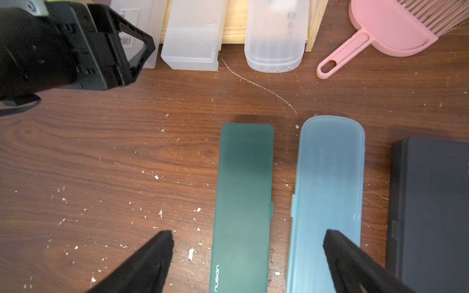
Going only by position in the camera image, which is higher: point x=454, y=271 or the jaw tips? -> The jaw tips are higher in the camera image.
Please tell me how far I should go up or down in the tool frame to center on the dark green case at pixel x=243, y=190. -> For the arm to point straight at the dark green case at pixel x=243, y=190, its up/down shift in the gripper frame is 5.4 cm down.
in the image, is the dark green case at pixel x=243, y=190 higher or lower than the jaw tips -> In the image, the dark green case at pixel x=243, y=190 appears higher than the jaw tips.
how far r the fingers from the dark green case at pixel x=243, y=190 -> Around 11.7 cm to the dark green case at pixel x=243, y=190.
